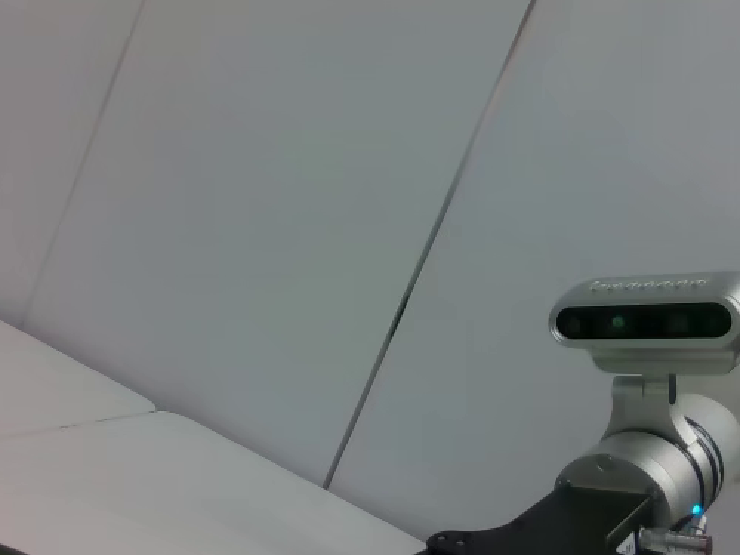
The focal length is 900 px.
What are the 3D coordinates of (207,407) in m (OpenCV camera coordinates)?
(-0.163, 0.132, 0.901)

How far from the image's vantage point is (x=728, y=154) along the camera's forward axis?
31.34 inches

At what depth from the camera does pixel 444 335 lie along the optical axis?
33.26 inches

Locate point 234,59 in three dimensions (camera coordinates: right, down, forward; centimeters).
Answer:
(-14.1, -22.6, 94.0)

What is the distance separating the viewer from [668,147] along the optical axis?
0.809 metres

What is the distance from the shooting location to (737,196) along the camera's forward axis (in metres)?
0.791

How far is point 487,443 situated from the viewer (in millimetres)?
829

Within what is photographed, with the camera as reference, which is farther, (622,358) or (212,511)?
(212,511)

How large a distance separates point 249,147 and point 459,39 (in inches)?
9.20

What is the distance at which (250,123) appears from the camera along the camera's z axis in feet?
3.038

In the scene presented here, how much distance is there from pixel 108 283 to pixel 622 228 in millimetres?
521

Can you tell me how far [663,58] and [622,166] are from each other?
0.331 ft

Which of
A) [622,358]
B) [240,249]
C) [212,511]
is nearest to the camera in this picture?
[622,358]

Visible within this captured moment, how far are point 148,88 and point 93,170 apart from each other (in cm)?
10.7

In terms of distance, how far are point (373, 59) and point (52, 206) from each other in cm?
38.4

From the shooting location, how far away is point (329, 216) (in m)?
0.888

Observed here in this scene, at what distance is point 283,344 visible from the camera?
2.906ft

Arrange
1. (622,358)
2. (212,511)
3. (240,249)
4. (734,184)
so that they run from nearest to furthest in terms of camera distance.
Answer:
(622,358) → (212,511) → (734,184) → (240,249)

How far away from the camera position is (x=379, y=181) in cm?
87.7

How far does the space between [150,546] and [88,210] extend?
485mm

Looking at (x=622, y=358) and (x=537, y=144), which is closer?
(x=622, y=358)

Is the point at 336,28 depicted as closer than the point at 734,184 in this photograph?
No

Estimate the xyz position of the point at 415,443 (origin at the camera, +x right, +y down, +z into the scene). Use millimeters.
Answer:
(42, 156, 846)
